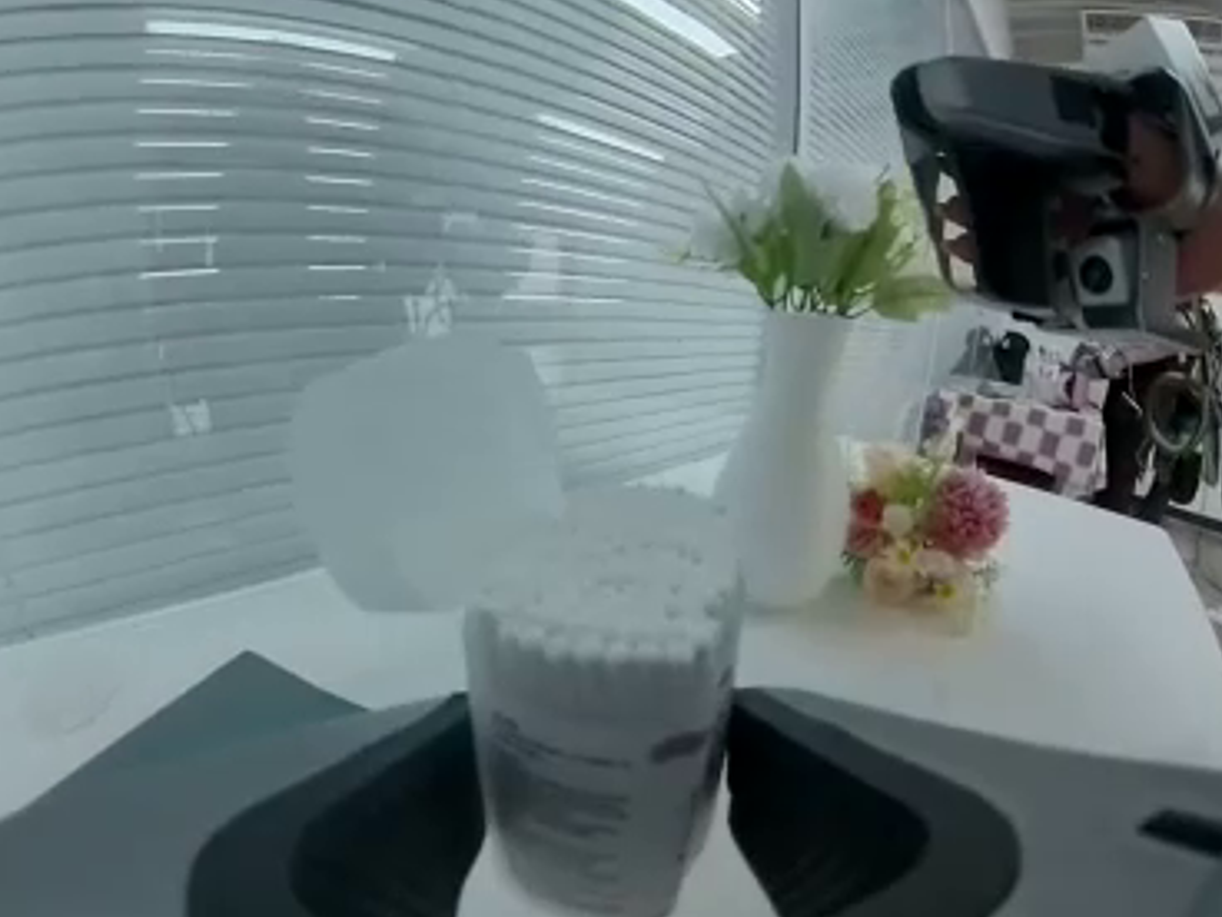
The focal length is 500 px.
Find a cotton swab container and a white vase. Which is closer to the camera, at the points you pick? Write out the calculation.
Cotton swab container: pixel (599, 639), depth ≈ 6.6 cm
White vase: pixel (785, 480), depth ≈ 32.1 cm
Depths: 6.6 < 32.1
Closer: cotton swab container
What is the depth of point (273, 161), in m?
0.28
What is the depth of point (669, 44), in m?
0.48
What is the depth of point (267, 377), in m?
0.32
